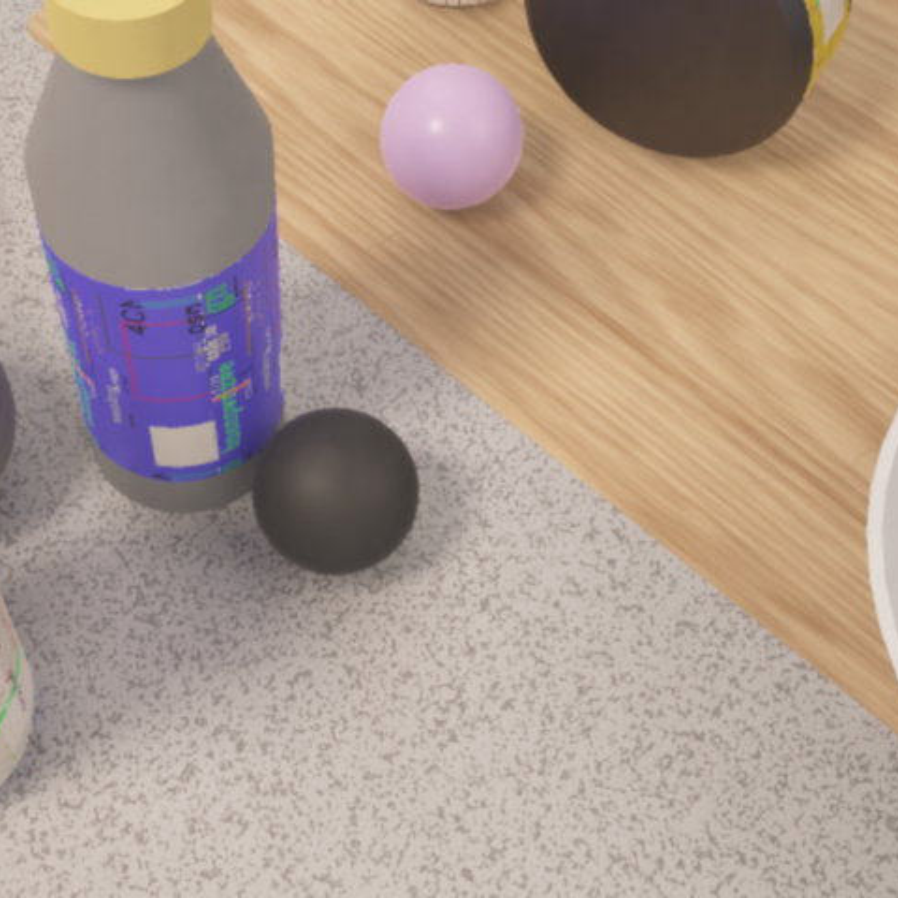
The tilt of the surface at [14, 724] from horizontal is 90°.
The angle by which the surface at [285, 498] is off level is 50°.
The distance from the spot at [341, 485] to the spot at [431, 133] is 116 millimeters.
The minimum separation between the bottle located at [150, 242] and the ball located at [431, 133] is 66 millimeters.
